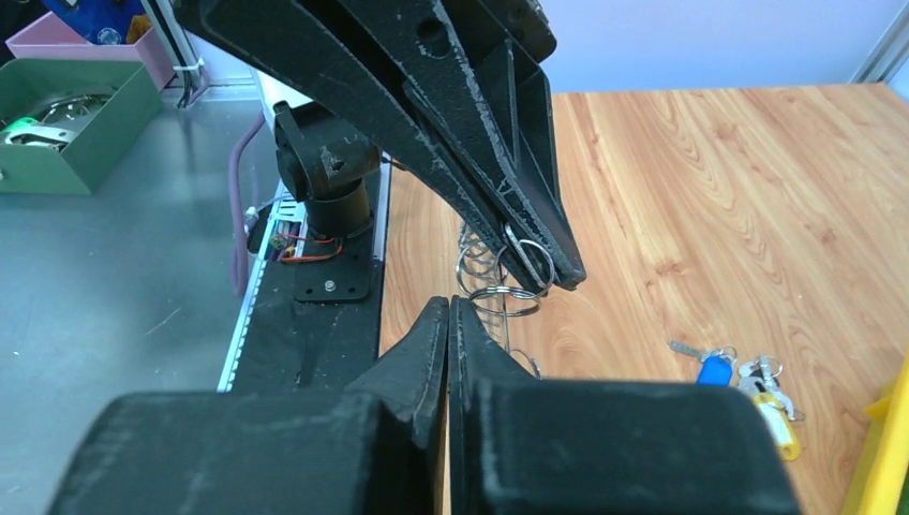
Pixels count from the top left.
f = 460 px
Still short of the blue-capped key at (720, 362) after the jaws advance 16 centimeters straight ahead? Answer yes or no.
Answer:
no
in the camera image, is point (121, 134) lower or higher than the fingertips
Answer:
higher
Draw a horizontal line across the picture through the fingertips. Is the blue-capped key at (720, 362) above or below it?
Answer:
below
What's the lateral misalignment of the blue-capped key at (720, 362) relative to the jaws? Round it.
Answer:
right: 9 inches
